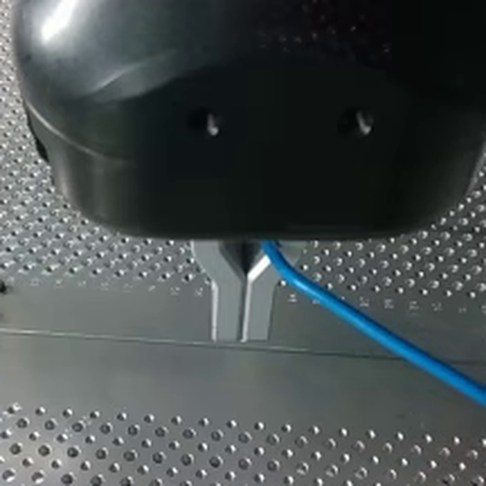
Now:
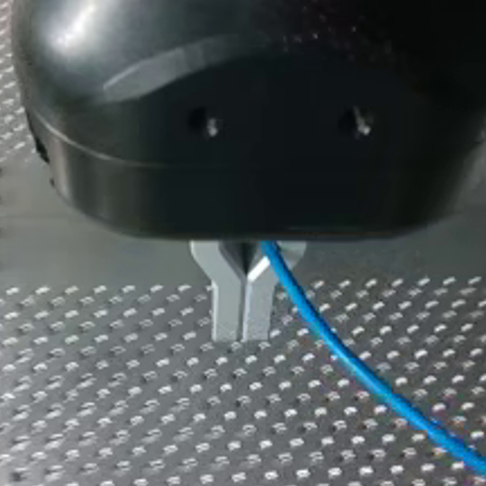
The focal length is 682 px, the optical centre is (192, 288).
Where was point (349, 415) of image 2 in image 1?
out of view
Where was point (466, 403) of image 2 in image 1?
out of view
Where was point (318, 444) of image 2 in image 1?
out of view
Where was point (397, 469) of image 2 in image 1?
out of view
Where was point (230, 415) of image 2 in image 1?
out of view
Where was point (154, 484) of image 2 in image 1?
out of view
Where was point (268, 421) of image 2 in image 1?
out of view
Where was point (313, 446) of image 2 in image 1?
out of view
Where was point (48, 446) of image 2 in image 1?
out of view
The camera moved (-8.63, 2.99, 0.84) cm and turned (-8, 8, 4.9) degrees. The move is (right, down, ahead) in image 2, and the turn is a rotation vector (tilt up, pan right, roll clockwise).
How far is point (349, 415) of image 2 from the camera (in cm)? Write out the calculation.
Match in image 1: out of view, so can't triangulate
Depth by eye ~ 44.8 cm
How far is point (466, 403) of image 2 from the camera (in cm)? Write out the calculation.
Match in image 1: out of view, so can't triangulate
Depth by eye ~ 45.7 cm
